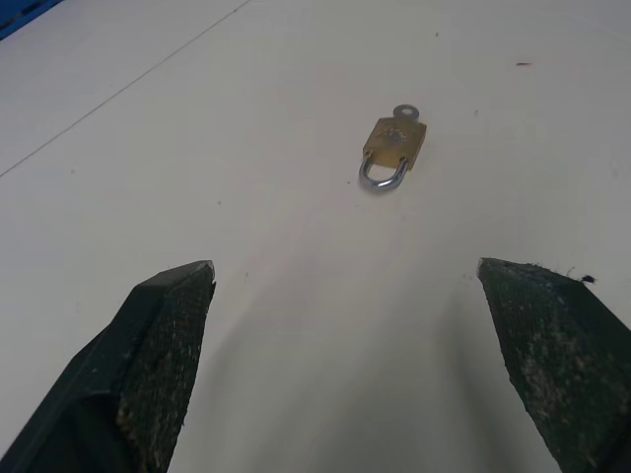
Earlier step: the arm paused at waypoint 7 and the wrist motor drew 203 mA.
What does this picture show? A small brass padlock with a silver shackle lies on a white surface, with two dark, worn gripper fingers in the foreground.
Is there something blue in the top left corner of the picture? Yes, there is.
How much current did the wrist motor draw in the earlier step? The wrist motor drew 203 mA.
how far away is point [553, 313] from the point @ [404, 112]
Give it in cm. 14.1
Of the point @ [404, 112] and point [328, 354], which one is farther from the camera? point @ [404, 112]
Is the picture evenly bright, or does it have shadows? Soft shadows near the bottom
